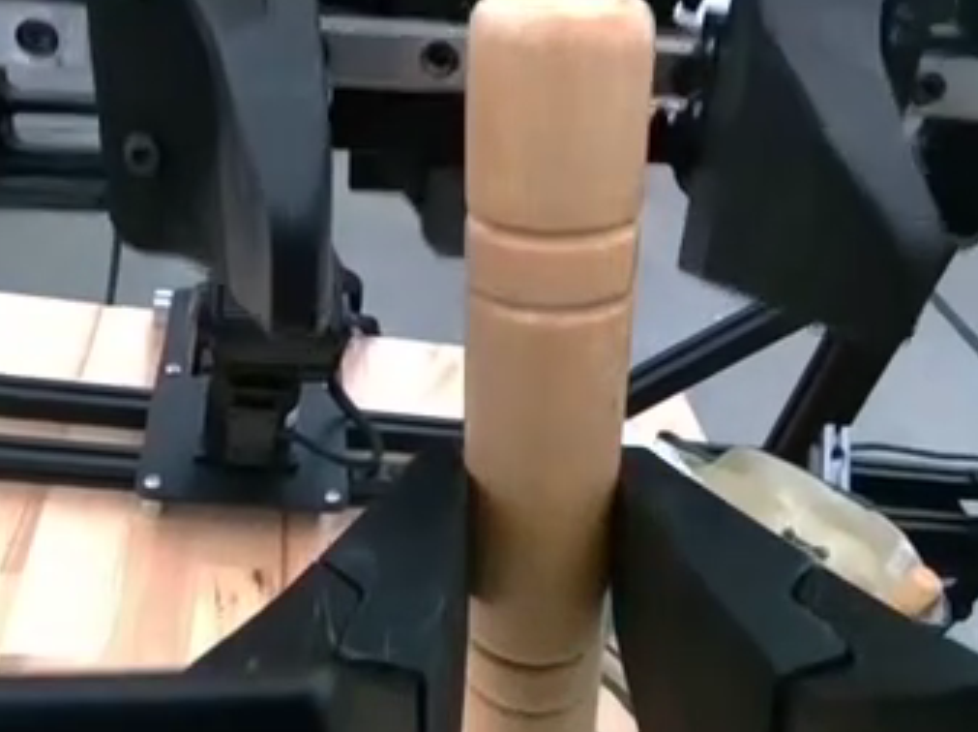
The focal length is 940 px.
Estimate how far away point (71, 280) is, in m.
2.062
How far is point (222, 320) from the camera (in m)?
0.505
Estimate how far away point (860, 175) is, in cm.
9.5
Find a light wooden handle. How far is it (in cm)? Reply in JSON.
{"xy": [558, 45], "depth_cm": 7.7}
